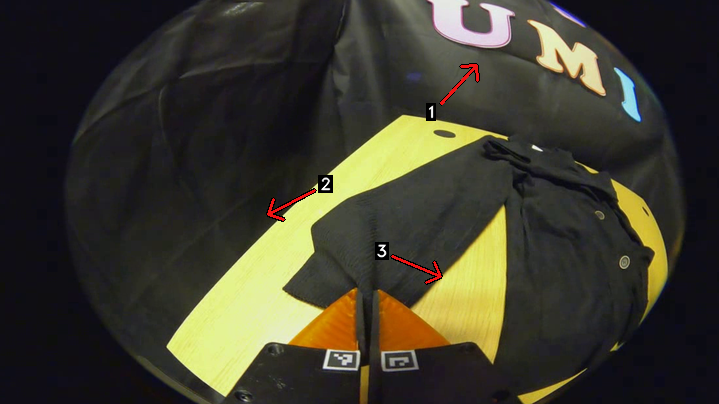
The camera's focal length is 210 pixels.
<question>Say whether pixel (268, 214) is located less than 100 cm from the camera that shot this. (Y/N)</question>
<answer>Y</answer>
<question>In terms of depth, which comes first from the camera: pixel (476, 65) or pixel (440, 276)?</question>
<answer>Pixel (440, 276), I think.</answer>
